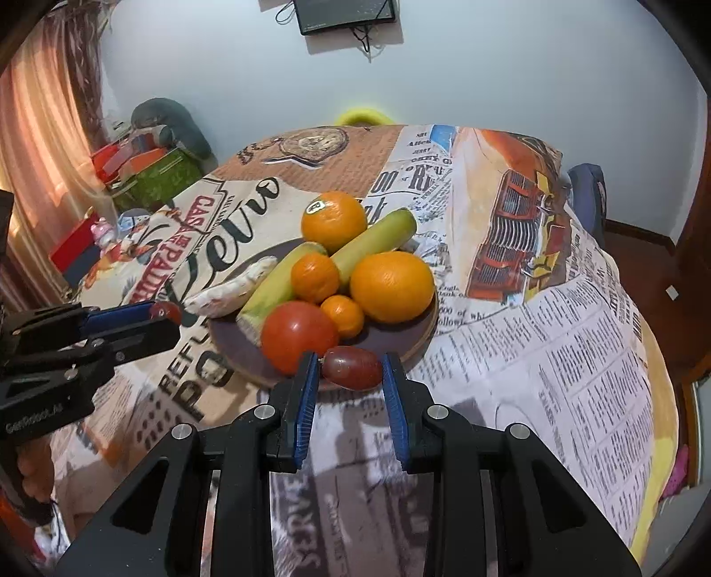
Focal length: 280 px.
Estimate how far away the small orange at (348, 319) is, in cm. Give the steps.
Actual span ≈ 3.2 cm
Endpoints: (332, 296), (358, 333)
Span in pixels = √((358 - 332)² + (333 - 296)²) = 45 px
Distance = focal length · actual span / span in pixels = 280 · 3.2 / 45 = 19.9 cm
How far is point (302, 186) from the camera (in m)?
0.40
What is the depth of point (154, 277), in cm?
30.8
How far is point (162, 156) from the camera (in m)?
1.11
